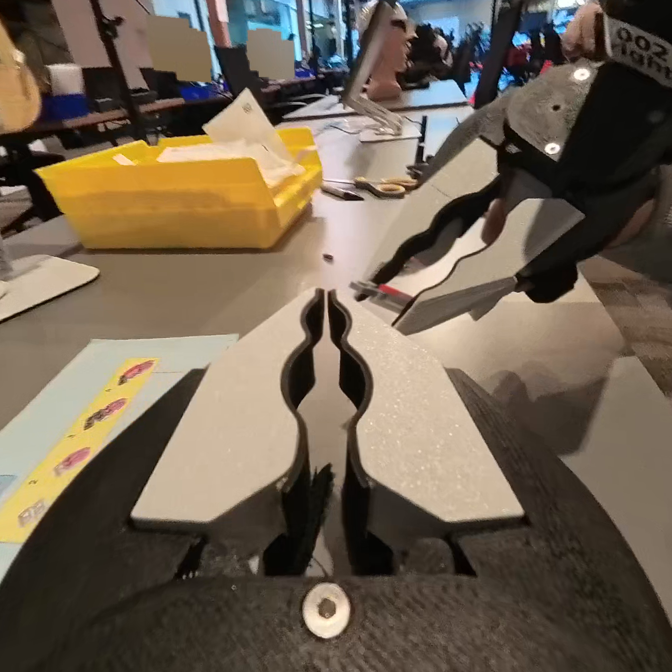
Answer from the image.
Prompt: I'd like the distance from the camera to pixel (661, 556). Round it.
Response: 16 centimetres

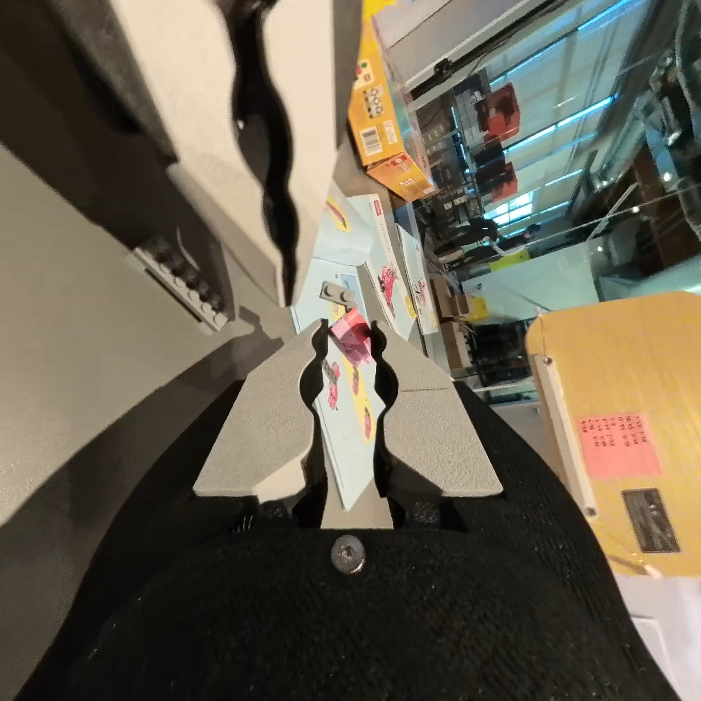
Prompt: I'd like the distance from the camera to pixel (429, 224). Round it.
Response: 385 centimetres

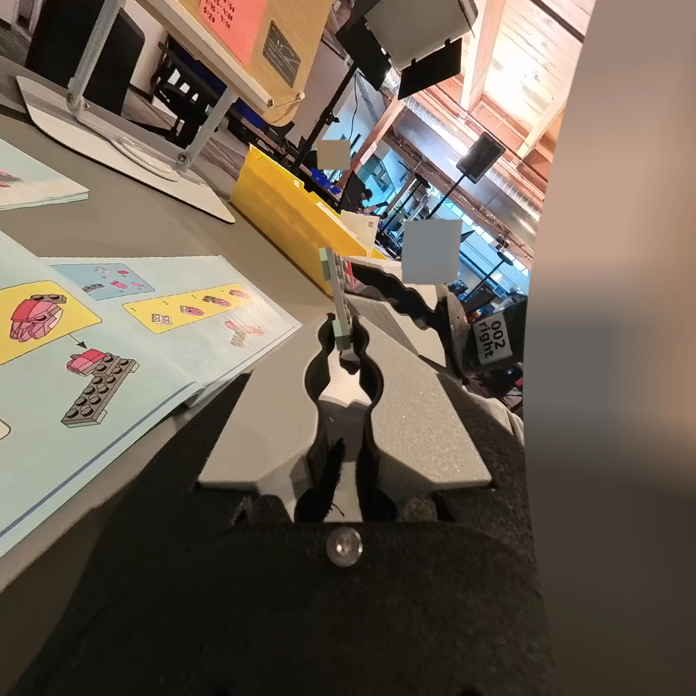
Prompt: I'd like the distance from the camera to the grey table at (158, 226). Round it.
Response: 30 centimetres

